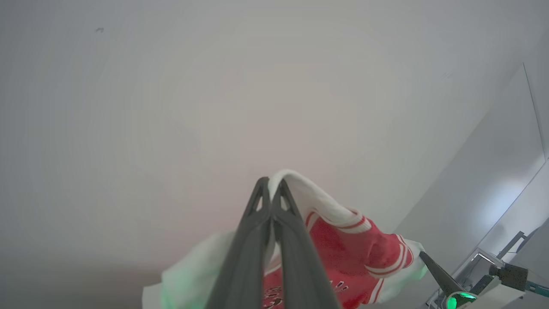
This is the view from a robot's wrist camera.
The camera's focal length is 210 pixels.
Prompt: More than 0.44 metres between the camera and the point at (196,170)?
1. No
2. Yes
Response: 1.

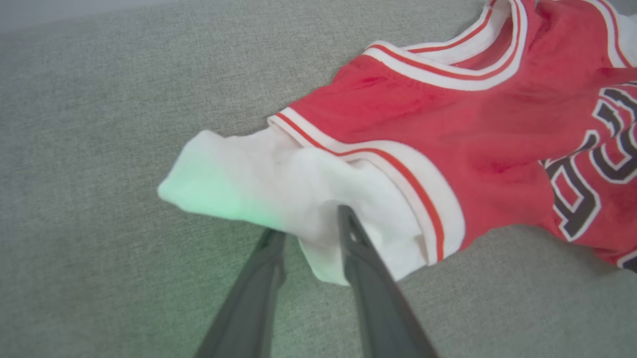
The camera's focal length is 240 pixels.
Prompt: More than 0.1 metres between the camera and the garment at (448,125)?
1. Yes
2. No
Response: 1.

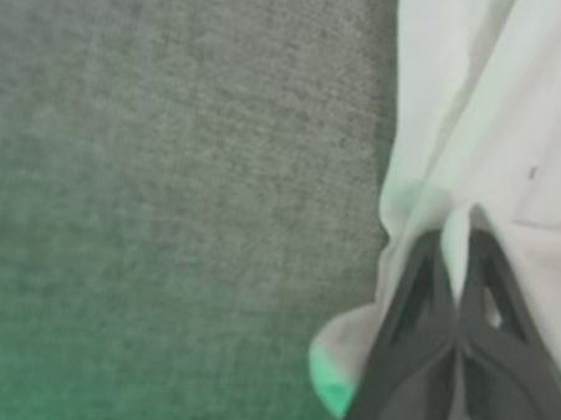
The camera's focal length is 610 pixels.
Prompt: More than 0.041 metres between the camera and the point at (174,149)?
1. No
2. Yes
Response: 2.

